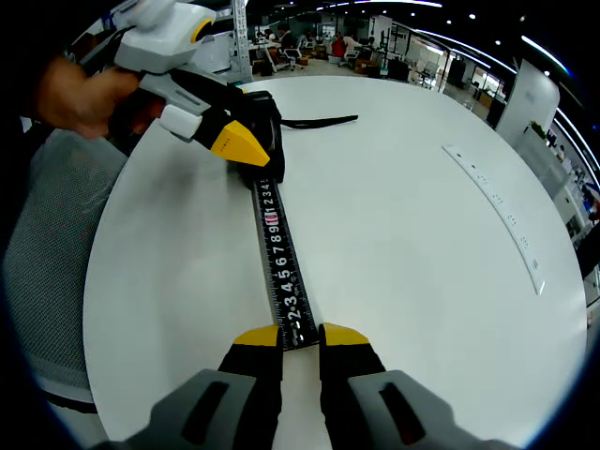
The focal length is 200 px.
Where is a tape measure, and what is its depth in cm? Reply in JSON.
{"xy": [291, 307], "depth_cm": 11.7}
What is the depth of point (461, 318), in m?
0.119
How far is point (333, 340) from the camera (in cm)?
8.5
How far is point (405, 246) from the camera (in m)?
0.158
